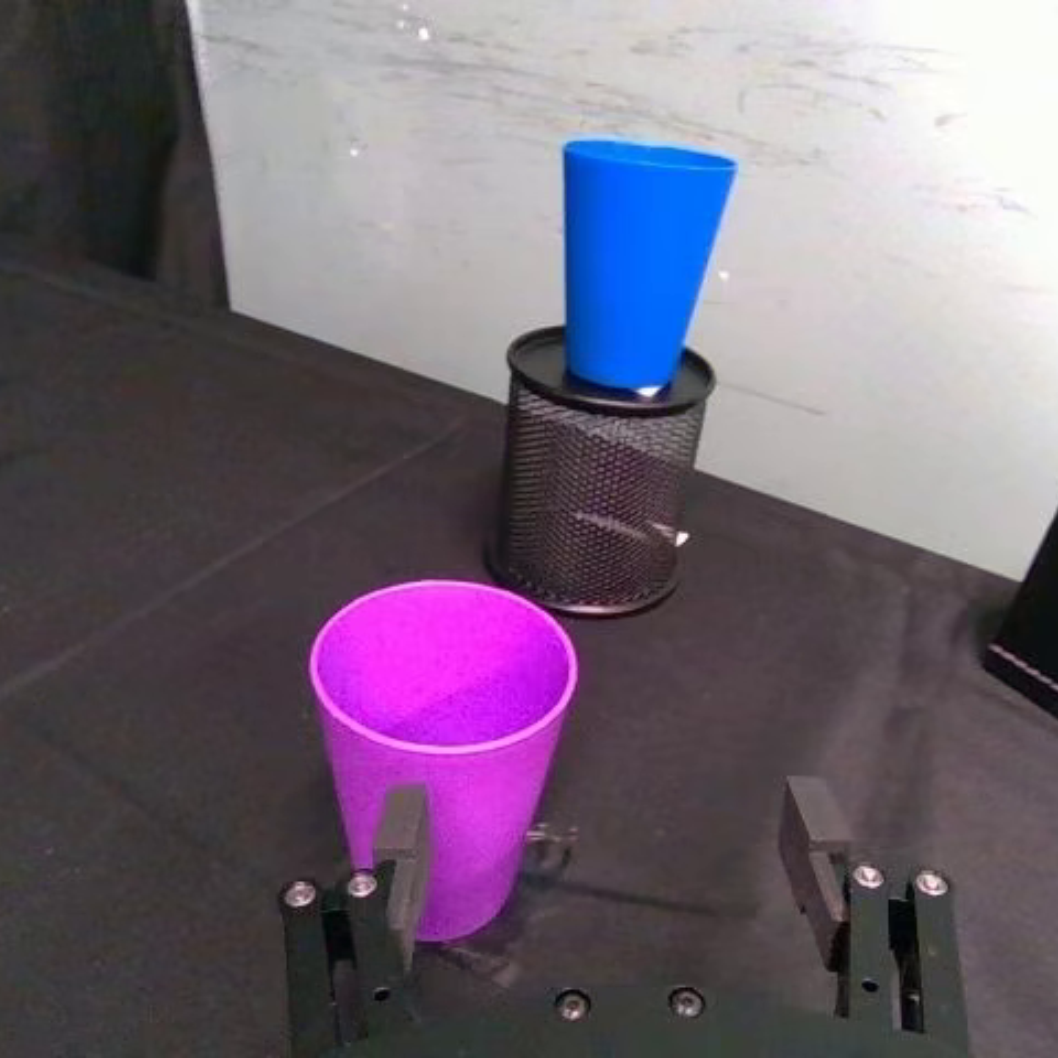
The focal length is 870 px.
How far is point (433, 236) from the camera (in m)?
0.862
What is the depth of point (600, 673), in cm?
33.7
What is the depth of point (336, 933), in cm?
13.8
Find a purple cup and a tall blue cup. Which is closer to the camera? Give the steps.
Purple cup: pixel (439, 677), depth: about 24.5 cm
Tall blue cup: pixel (644, 208), depth: about 29.3 cm
Depths: 24.5 < 29.3
Closer to the camera: purple cup
